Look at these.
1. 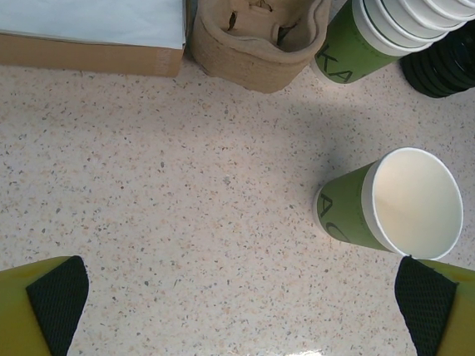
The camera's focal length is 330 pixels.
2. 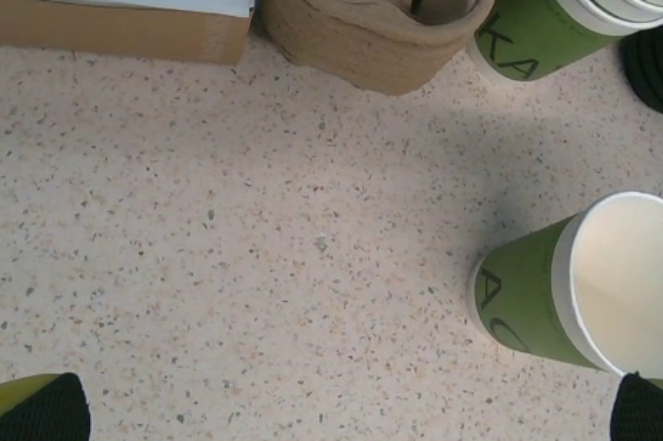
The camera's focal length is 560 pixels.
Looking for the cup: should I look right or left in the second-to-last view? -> Right.
